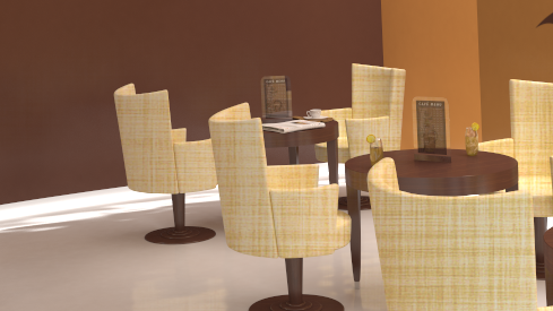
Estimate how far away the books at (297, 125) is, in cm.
673.4
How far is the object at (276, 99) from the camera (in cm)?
702.1
